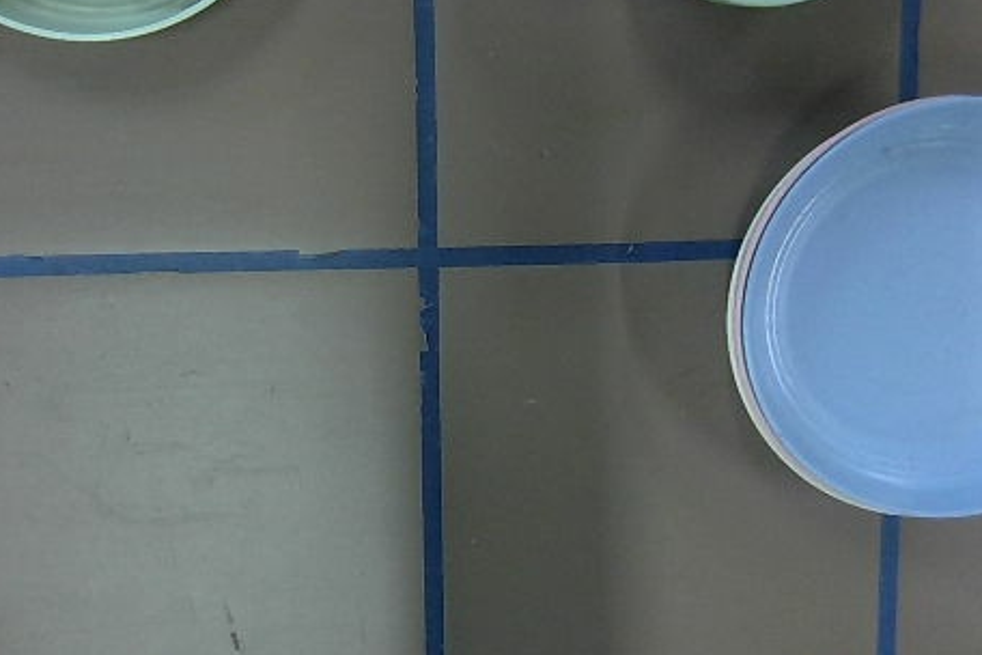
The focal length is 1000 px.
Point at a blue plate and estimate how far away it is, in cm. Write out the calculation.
Location: (916, 289)
Endpoints: (916, 104), (916, 513)
Size in the image = 513 - 104 = 409 px
Real size ≈ 19.9 cm
Depth = focal length · real size / size in the image = 1000 · 19.9 / 409 = 48.7 cm
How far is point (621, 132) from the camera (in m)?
0.496
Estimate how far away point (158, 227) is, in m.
0.490
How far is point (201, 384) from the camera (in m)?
0.499
